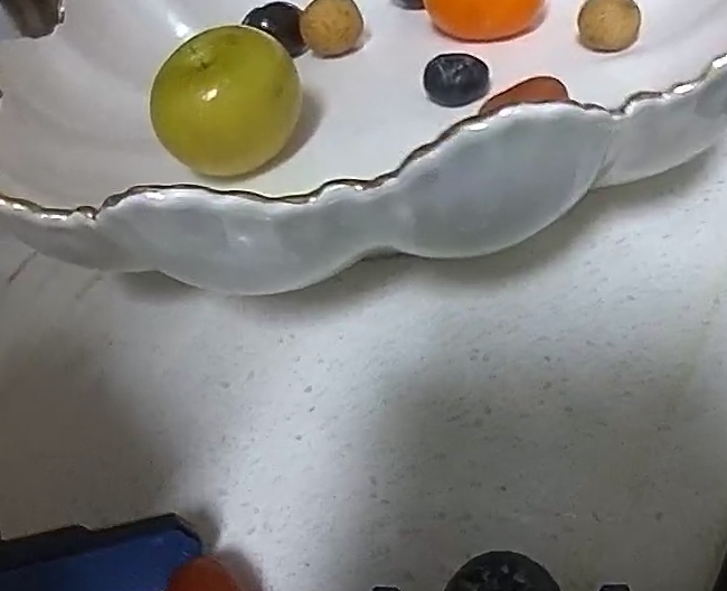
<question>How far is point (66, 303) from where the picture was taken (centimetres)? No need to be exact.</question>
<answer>22 cm</answer>
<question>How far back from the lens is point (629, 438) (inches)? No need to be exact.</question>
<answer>5 in</answer>
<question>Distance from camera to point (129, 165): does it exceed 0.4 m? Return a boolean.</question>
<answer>false</answer>
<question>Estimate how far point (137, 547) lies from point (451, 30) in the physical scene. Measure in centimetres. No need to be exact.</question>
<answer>21 cm</answer>
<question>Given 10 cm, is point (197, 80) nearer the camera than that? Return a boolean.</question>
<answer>false</answer>
